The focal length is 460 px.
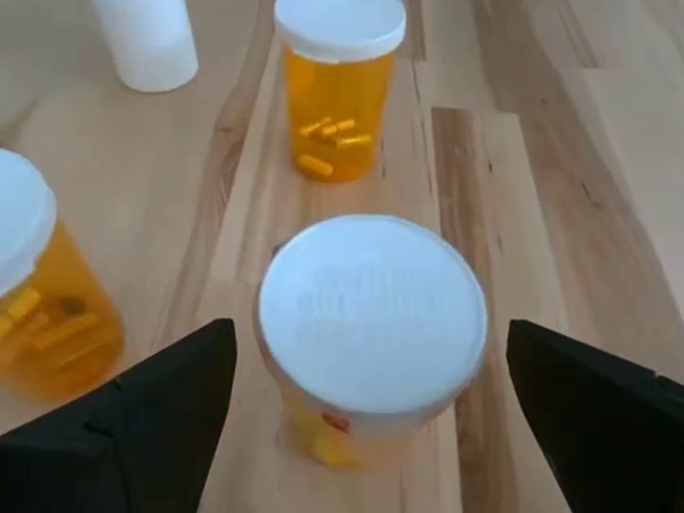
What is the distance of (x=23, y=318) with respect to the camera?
0.108 metres

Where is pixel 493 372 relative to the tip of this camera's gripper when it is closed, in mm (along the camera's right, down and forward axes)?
(42, 20, 45)

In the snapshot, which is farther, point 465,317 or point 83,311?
point 83,311

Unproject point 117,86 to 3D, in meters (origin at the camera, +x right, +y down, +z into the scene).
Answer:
(-0.114, -0.087, 0.232)

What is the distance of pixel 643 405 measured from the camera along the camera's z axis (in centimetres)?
6.7

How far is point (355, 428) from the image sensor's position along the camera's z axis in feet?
0.274

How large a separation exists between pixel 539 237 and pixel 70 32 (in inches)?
10.73

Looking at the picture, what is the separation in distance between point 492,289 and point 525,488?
0.068 meters

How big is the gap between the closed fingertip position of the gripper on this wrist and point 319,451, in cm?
4.3

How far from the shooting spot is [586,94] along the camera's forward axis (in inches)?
9.84

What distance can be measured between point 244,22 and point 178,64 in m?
0.070

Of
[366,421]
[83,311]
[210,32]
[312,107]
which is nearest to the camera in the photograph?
[366,421]

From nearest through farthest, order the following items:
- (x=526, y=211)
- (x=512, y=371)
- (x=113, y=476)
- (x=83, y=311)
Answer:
(x=113, y=476)
(x=512, y=371)
(x=83, y=311)
(x=526, y=211)

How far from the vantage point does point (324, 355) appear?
8.5 centimetres

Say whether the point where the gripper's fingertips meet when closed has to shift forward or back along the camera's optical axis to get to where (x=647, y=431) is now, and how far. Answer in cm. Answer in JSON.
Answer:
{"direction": "back", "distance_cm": 4.3}

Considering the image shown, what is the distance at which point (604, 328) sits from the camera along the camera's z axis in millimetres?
167

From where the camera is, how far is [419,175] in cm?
20.7

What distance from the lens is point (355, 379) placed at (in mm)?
83

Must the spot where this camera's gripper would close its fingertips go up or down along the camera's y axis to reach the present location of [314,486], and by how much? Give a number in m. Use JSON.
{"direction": "down", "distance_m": 0.047}

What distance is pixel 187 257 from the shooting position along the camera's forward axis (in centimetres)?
17.4

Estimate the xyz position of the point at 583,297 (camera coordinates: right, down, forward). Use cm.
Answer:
(9.1, 1.5, 17.4)

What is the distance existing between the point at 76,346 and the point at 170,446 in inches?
3.01

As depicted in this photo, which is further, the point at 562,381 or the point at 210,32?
the point at 210,32

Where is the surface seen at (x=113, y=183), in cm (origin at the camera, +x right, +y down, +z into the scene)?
(-9.7, -3.1, 19.4)

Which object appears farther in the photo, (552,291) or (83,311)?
(552,291)

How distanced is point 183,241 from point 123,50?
0.105 metres

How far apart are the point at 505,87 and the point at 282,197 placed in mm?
141
